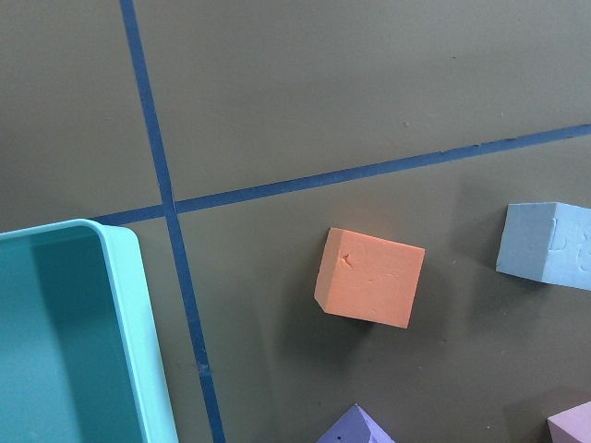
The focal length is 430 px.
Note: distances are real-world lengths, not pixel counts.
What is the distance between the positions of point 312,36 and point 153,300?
0.252 metres

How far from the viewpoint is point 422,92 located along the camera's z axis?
0.367m

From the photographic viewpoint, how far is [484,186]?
1.236 feet

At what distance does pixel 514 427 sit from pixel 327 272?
239 mm

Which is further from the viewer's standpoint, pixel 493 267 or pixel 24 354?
pixel 493 267

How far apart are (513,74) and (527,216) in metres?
0.127

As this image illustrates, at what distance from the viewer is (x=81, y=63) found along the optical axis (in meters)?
0.334

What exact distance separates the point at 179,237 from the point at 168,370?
11.0cm

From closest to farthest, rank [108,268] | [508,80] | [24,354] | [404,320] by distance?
[108,268], [404,320], [24,354], [508,80]

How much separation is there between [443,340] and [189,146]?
27.4 centimetres

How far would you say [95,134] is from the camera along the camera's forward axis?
1.106ft

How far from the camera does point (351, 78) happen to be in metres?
0.359

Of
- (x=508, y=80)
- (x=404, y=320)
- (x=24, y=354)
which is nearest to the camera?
(x=404, y=320)

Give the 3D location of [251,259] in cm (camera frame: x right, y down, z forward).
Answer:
(-3.7, 3.0, 35.6)

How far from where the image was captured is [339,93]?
35.9 centimetres

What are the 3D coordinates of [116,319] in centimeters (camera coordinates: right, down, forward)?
(-14.3, 7.7, 34.4)

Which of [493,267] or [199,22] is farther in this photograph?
[493,267]

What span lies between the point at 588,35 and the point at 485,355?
0.302 m

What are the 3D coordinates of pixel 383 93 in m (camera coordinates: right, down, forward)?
(0.074, -0.110, 0.363)

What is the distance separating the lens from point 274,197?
1.168 ft

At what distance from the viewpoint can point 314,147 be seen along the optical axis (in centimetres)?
35.8

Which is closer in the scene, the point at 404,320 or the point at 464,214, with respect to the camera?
the point at 404,320

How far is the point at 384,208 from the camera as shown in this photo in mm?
367
